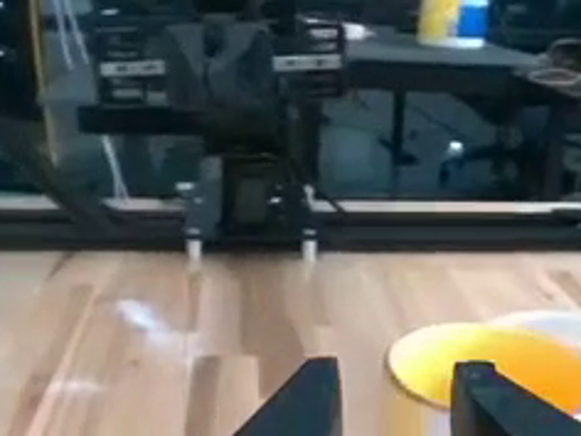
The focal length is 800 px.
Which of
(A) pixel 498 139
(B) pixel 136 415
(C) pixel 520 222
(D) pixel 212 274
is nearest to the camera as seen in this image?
(B) pixel 136 415

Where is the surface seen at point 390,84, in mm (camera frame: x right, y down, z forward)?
(162, -212, 1285)

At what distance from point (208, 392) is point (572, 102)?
2305 millimetres

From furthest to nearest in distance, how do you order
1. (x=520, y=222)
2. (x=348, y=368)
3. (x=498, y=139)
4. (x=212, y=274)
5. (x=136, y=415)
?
(x=498, y=139), (x=520, y=222), (x=212, y=274), (x=348, y=368), (x=136, y=415)

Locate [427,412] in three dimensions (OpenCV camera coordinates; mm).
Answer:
(51, 72, 290)

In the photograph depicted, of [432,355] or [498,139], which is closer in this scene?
[432,355]

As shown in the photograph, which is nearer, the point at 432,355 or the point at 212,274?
the point at 432,355

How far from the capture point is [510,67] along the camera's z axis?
129.9 centimetres

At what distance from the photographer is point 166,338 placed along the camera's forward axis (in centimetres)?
58.0

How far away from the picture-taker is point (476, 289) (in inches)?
27.09

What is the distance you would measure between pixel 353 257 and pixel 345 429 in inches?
12.17

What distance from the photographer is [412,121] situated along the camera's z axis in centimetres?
370.2

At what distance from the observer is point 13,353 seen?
1.802 ft

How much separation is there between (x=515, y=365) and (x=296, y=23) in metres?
0.336

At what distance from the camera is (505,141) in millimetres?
3473

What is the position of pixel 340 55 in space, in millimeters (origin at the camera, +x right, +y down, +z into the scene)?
(38, -117, 584)

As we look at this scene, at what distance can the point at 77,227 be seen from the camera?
30.86 inches

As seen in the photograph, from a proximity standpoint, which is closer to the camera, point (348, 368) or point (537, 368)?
point (537, 368)

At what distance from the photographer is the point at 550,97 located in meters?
2.600

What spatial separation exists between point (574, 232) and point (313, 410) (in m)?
0.782

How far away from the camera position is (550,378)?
0.329m

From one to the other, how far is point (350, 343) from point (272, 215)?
0.224 metres

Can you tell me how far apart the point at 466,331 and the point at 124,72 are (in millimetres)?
348
